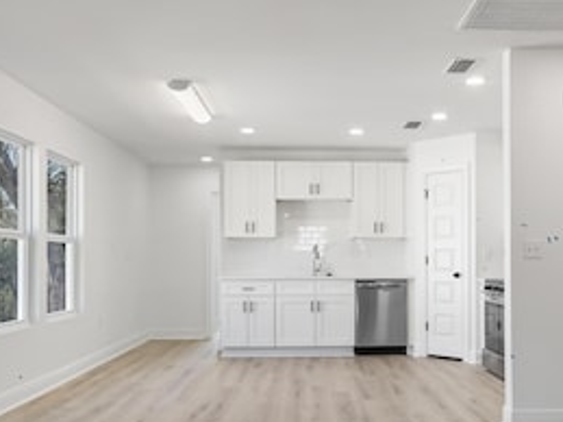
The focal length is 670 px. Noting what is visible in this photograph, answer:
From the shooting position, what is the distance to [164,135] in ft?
24.1

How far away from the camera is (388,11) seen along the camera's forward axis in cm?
355

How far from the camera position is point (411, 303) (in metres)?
7.64

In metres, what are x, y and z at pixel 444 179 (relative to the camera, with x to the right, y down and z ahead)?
(1.83, -0.35, 7.32)

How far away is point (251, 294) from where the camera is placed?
7.56 meters

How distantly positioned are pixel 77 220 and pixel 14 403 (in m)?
2.10

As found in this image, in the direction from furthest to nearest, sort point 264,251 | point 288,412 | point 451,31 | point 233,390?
point 264,251
point 233,390
point 288,412
point 451,31

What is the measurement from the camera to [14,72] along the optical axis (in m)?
4.96

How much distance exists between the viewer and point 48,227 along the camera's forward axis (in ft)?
20.1

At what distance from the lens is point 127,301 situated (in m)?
8.17

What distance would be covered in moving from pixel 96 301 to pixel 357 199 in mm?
3137

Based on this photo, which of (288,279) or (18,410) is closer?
(18,410)

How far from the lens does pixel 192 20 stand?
3743 millimetres

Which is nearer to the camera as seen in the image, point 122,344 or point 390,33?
point 390,33

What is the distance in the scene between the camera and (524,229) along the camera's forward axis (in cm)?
406

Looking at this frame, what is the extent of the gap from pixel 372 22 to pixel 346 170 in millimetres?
4298

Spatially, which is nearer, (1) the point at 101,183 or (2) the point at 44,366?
(2) the point at 44,366

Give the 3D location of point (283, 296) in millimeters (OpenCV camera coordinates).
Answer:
(45, 970, 7556)

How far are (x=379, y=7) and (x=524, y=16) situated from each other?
79 centimetres

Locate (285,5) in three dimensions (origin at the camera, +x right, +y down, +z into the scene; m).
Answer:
(0.03, -1.06, 3.49)

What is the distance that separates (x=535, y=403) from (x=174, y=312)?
591 centimetres

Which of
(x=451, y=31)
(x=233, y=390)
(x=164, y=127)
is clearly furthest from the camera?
(x=164, y=127)

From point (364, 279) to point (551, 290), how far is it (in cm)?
364
